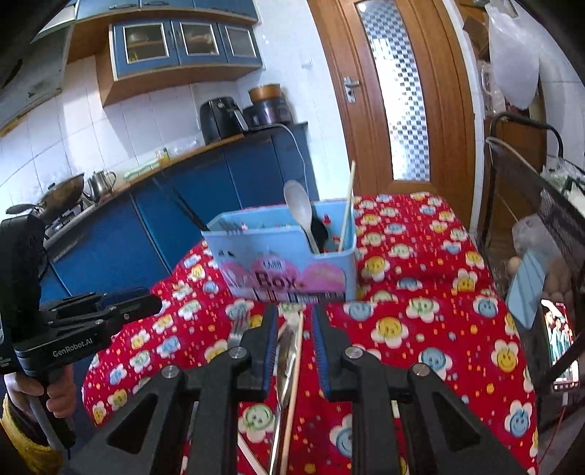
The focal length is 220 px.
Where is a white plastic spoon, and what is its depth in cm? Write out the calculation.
Position in the image: (295, 195)
Opposite edges: (289, 181), (318, 248)
Apparent size = sqrt((318 - 289)^2 + (248 - 181)^2) = 73 px
Actual size: about 9.1 cm
Distance = focal length * actual size / apparent size = 220 * 9.1 / 73 = 27.4 cm
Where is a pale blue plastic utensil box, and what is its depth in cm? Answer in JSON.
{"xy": [267, 262], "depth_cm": 26.1}
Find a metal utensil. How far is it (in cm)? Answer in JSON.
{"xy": [287, 350], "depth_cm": 22.2}
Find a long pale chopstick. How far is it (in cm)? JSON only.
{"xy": [350, 190], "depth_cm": 24.4}
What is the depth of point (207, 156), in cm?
84.3
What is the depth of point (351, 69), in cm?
99.5
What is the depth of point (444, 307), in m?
0.21
